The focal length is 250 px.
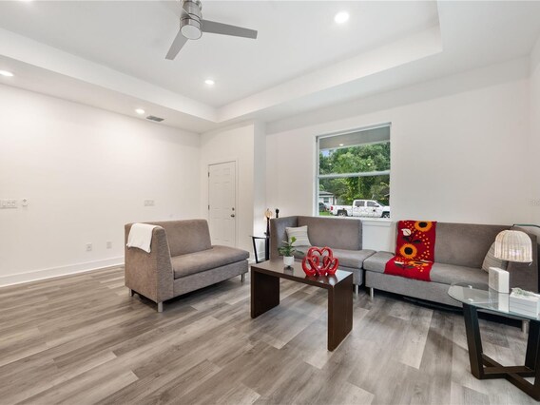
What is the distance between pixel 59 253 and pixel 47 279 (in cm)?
39

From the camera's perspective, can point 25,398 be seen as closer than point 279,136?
Yes

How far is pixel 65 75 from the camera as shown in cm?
303

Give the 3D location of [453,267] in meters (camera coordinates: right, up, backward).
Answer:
(2.05, -0.73, -2.92)

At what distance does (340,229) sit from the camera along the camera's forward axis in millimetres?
4007

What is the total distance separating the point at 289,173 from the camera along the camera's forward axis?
4902 mm

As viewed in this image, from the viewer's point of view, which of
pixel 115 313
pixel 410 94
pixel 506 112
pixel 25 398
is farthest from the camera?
pixel 410 94

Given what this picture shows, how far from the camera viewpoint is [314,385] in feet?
5.46

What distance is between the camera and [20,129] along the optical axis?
3442mm

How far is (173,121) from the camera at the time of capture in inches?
192

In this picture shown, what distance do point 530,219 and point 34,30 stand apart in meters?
5.79

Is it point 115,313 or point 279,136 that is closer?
point 115,313

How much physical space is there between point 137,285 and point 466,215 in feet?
13.5

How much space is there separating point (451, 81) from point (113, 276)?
5.52m

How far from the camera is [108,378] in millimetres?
1661

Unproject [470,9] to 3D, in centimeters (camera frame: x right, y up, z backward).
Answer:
(170, 165, -223)

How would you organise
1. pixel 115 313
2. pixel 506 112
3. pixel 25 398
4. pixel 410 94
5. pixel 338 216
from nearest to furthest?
pixel 25 398, pixel 115 313, pixel 506 112, pixel 410 94, pixel 338 216

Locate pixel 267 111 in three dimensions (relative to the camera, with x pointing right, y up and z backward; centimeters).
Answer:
(-6, 161, -447)

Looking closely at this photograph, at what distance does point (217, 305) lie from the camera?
283 cm

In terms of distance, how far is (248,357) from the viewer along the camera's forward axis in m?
1.93

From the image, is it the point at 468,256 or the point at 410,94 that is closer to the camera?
the point at 468,256

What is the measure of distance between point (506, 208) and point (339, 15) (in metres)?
2.87

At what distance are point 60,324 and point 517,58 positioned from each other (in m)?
5.62
